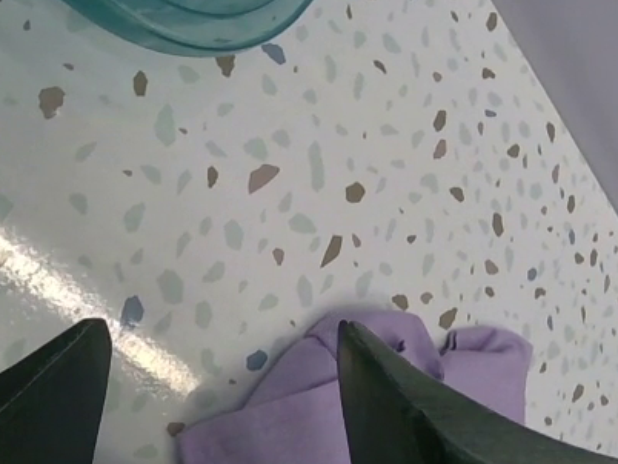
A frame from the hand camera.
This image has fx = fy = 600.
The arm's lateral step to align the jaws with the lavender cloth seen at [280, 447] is two centimetres right.
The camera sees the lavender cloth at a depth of thirty-two centimetres.
